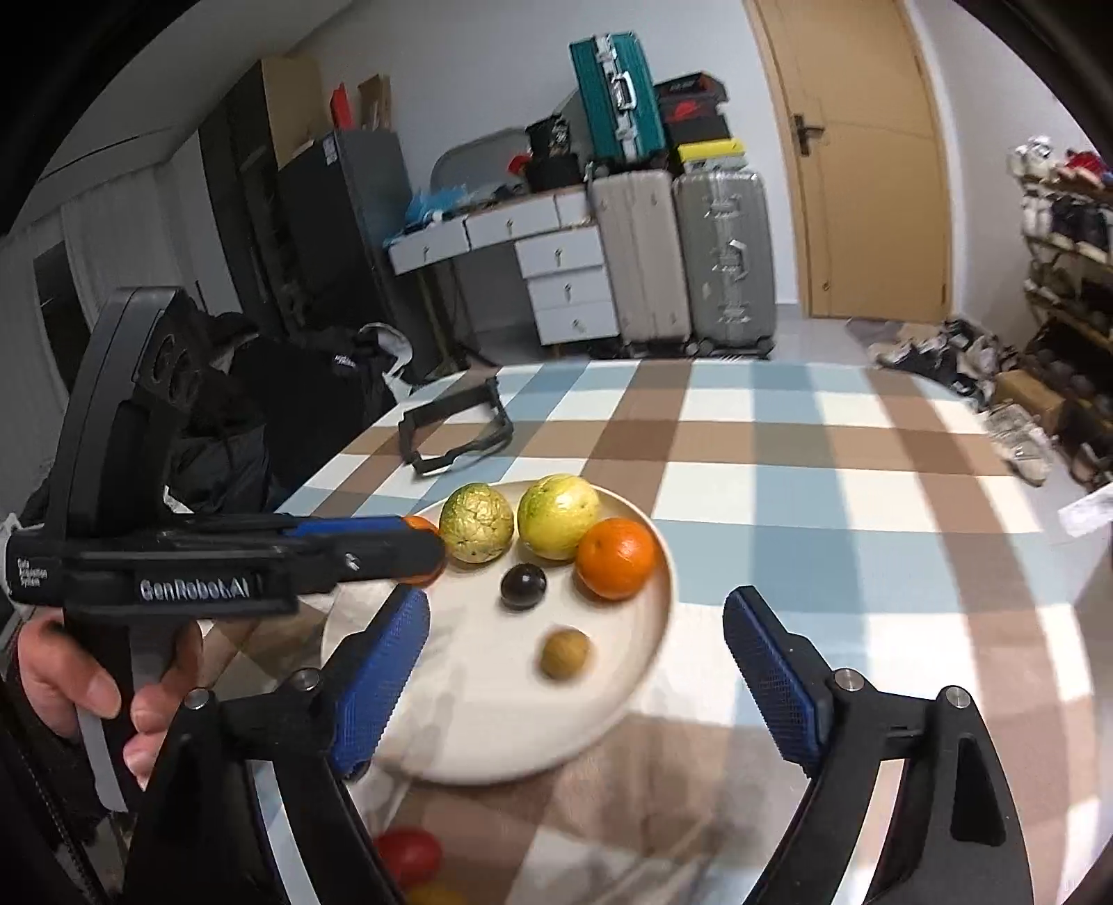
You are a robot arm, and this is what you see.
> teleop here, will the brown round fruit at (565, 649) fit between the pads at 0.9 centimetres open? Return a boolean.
False
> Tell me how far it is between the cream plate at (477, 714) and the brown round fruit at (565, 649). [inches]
2.2 inches.
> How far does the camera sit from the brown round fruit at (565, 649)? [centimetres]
18.3 centimetres.
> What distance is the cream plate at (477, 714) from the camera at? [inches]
7.1 inches.
